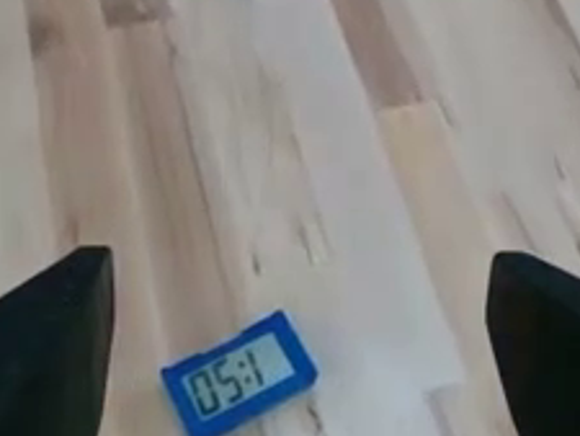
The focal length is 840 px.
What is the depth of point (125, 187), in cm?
42.7
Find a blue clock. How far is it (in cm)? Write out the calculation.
Position in the image: (243, 375)
Opposite edges: (176, 410), (305, 345)
Apparent size = √((305 - 176)² + (410 - 345)²) = 144 px
Actual size ≈ 6.3 cm
Distance from the camera = focal length · actual size / apparent size = 840 · 6.3 / 144 = 36.8 cm
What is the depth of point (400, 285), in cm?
40.3
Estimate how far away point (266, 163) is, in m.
0.435
